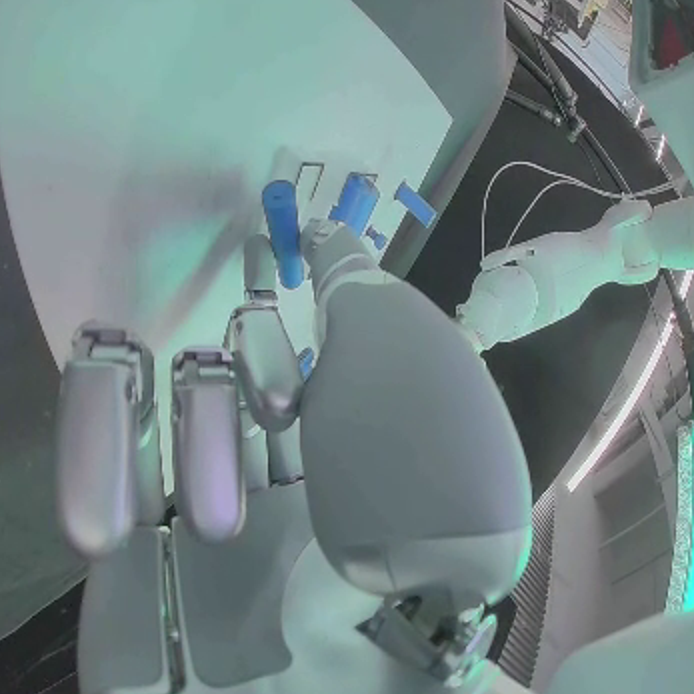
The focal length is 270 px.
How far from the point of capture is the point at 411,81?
0.16 m

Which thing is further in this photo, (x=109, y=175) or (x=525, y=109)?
(x=525, y=109)

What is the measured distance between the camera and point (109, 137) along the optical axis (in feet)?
0.16

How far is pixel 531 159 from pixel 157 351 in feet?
2.64

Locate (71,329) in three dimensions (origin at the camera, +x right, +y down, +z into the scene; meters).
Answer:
(-0.106, -0.003, 0.069)

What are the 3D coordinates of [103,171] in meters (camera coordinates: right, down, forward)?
(-0.073, -0.042, 0.052)

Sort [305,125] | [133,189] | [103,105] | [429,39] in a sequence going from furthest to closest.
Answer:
[429,39]
[305,125]
[133,189]
[103,105]

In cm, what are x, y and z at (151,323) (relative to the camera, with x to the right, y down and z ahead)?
(-9.3, -0.8, 10.6)

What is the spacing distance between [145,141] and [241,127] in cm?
3.9

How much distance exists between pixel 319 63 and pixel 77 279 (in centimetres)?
12.3

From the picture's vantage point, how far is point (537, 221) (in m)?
0.58

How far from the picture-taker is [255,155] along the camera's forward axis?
0.331 ft

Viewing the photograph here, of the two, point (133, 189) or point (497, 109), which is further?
point (497, 109)

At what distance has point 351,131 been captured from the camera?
0.473 ft

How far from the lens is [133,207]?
0.07 meters

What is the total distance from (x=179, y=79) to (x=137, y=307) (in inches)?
3.06

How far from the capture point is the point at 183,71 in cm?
5.5

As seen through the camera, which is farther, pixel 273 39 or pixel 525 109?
pixel 525 109

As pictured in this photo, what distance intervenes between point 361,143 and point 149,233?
140 millimetres

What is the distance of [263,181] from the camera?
114mm

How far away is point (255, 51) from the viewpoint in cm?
6.9

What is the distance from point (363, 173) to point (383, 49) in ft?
0.25

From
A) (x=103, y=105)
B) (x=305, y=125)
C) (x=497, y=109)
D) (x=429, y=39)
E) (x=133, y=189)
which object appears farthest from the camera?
(x=497, y=109)
